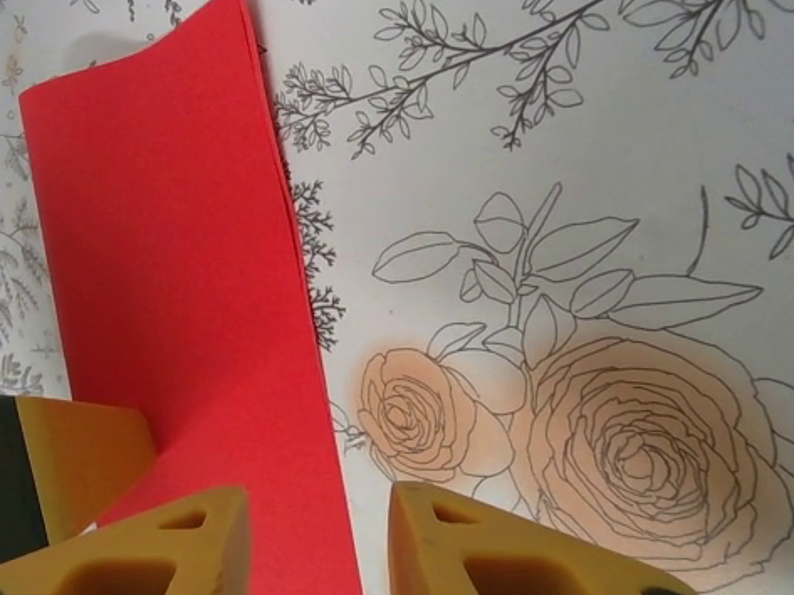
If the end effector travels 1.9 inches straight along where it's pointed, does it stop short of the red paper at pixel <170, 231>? Yes
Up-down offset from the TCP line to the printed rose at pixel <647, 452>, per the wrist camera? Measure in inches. Nudge it 0.2 inches up.
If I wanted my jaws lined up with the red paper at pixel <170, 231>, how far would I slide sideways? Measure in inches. Should be 1.5 inches to the left.
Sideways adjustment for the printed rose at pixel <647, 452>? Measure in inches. Approximately 1.9 inches to the right.
